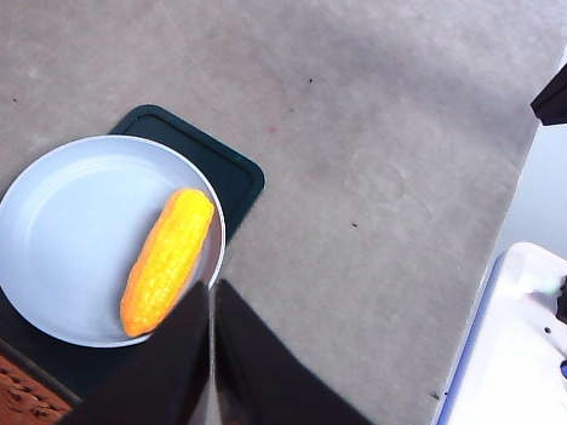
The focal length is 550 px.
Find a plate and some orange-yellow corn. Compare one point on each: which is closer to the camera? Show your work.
Plate: at (78, 213), depth ≈ 52.5 cm
Orange-yellow corn: at (161, 270), depth ≈ 46.5 cm
Compare the depths: 46.5 < 52.5
Answer: orange-yellow corn
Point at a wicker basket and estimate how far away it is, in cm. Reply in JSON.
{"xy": [5, 409], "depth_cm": 39.6}
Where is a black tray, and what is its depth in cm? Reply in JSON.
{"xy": [78, 367], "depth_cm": 45.0}
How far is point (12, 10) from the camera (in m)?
0.665
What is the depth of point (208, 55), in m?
0.662
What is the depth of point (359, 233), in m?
0.553
